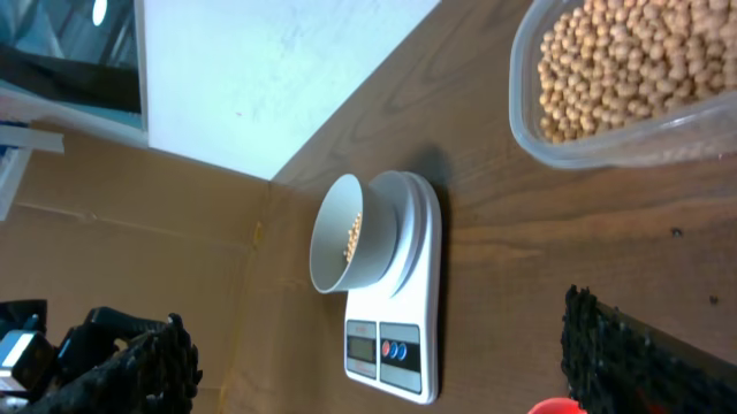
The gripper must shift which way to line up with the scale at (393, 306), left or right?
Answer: right
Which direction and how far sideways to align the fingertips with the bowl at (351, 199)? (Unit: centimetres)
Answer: left: 1.7 centimetres
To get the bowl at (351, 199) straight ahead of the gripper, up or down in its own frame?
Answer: down
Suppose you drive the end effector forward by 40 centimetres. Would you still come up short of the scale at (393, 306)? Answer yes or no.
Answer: no
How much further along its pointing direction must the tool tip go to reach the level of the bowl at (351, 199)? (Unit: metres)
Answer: 0.310 metres
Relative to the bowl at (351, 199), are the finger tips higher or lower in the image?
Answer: lower
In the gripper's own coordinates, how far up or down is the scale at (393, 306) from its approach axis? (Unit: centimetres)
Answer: down: 16.7 centimetres
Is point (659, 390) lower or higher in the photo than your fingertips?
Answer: lower
